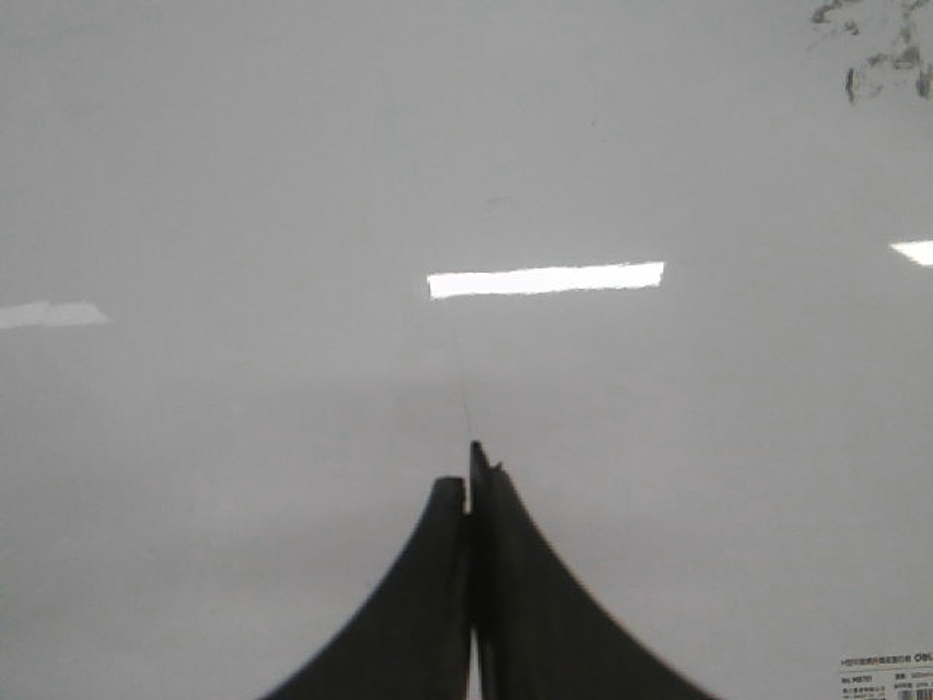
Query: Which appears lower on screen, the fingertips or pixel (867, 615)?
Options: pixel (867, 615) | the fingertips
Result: pixel (867, 615)
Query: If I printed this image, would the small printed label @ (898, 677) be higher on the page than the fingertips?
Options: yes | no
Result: no
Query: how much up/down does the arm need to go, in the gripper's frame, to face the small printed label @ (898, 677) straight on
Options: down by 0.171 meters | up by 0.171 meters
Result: down by 0.171 meters
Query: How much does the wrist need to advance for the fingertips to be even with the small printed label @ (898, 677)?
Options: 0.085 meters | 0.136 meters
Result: 0.136 meters
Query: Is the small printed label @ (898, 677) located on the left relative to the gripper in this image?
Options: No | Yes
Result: No
